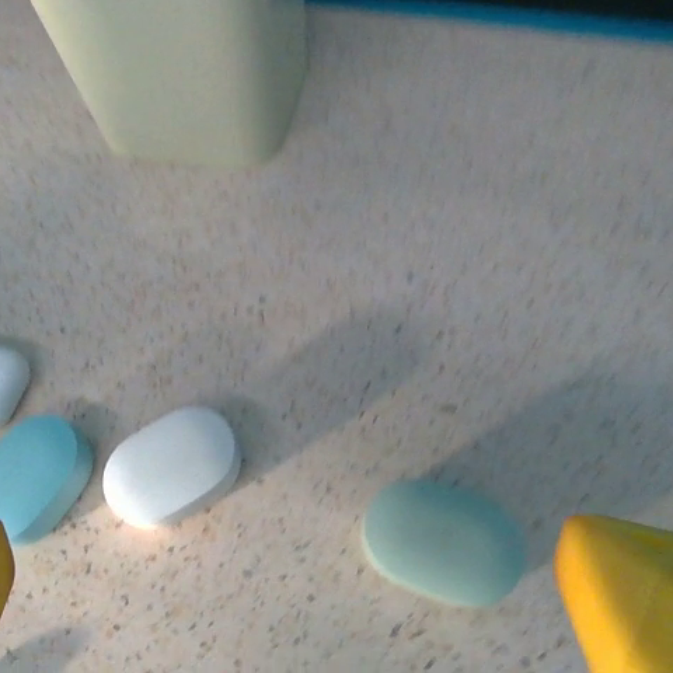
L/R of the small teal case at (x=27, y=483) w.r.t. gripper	left
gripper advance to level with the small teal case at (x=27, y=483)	11 cm
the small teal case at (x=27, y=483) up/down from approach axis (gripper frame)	down 8 cm
